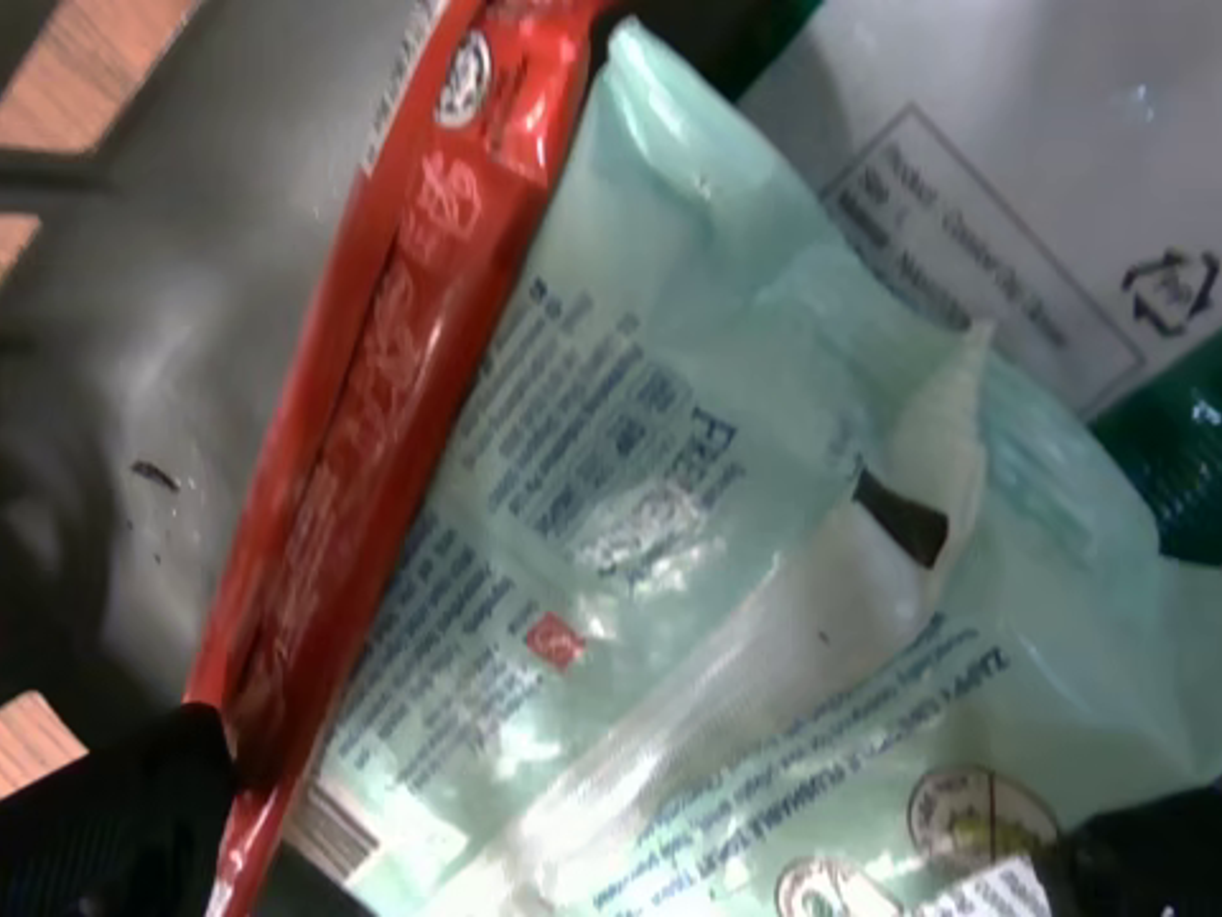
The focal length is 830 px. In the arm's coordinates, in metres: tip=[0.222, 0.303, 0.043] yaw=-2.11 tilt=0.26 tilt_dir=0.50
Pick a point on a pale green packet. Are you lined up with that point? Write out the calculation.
Pale green packet: pixel (571, 773)
Going straight down, the gripper lands at: (606, 752)
Error right in the picture ≈ -0.002 m
Error up in the picture ≈ 0.002 m
Picture right, in the arm's axes = (cos(yaw), sin(yaw)) = (cos(-2.11), sin(-2.11)) = (-0.513, -0.858)
Picture up, in the arm's axes = (-sin(yaw), cos(yaw)) = (0.858, -0.513)
Move = error right · picture right + error up · picture up = -0.002 · (-0.513, -0.858) + 0.002 · (0.858, -0.513) = (0.003, 0.001) m
Goal = tip + move = (0.222, 0.303) + (0.003, 0.001) = (0.225, 0.304) m
Distance to move = √(0.003² + 0.001²) = 0.003 m
Lined up (within 0.02 m)? 0.003 < 0.02, so yes
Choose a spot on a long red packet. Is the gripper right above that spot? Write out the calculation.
Long red packet: pixel (482, 105)
Going straight down, the gripper lands at: (606, 752)
Error right in the picture ≈ -0.011 m
Error up in the picture ≈ 0.068 m
Picture right, in the arm's axes = (cos(yaw), sin(yaw)) = (cos(-2.11), sin(-2.11)) = (-0.513, -0.858)
Picture up, in the arm's axes = (-sin(yaw), cos(yaw)) = (0.858, -0.513)
Move = error right · picture right + error up · picture up = -0.011 · (-0.513, -0.858) + 0.068 · (0.858, -0.513) = (0.064, -0.025) m
Goal = tip + move = (0.222, 0.303) + (0.064, -0.025) = (0.286, 0.278) m
Distance to move = √(0.064² + (-0.025)²) = 0.069 m
Lined up (within 0.02 m)? 0.069 ≥ 0.02, so no
